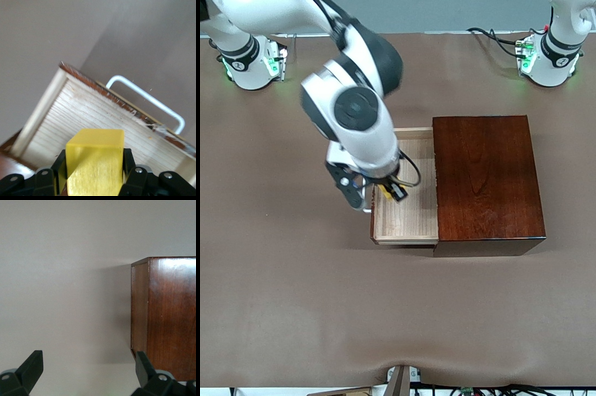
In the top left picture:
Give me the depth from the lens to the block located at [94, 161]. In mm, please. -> 136 millimetres
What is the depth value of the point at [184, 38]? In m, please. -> 0.381 metres
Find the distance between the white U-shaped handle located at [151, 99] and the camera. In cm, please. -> 42.0 centimetres
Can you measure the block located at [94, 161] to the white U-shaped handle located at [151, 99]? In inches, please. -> 12.8 inches
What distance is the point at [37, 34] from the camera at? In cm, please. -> 39.8 centimetres
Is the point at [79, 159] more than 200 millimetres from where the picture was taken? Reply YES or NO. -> NO
